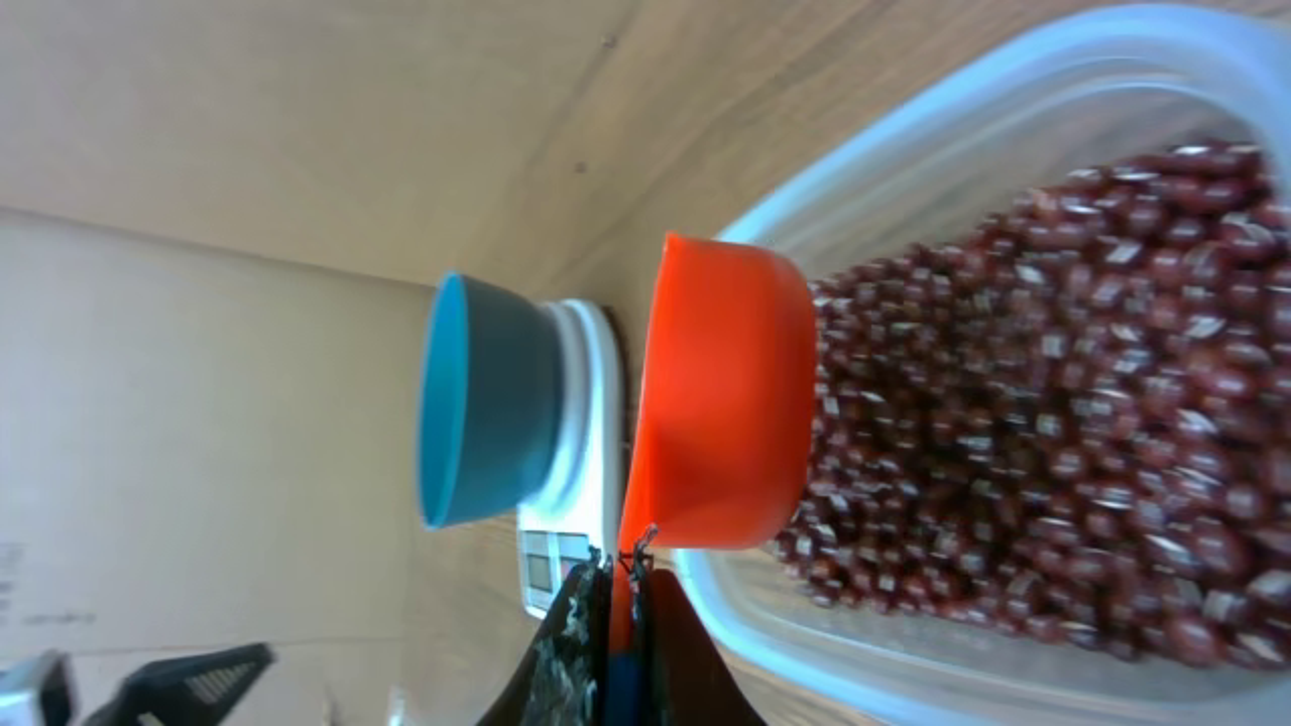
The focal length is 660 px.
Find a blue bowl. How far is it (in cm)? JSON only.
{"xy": [491, 384], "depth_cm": 36.2}
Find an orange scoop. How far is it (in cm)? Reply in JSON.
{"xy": [729, 380], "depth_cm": 10.8}
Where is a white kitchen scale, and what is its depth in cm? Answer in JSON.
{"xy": [567, 517], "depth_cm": 41.4}
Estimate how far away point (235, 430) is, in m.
1.049
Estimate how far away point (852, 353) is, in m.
0.185
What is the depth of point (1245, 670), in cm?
10.0
